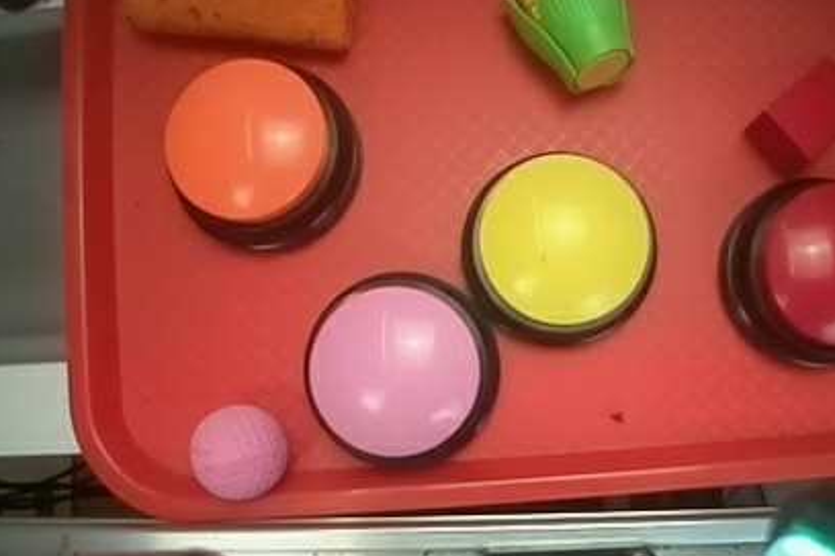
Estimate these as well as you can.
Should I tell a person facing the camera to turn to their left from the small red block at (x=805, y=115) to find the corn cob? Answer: no
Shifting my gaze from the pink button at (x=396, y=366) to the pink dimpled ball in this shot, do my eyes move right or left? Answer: left
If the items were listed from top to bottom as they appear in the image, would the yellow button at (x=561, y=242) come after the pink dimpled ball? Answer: no
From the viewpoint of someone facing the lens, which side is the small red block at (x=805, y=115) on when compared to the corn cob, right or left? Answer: left
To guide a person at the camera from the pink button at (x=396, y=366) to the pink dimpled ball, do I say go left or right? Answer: left
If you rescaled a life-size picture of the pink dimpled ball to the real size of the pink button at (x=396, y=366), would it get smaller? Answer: no
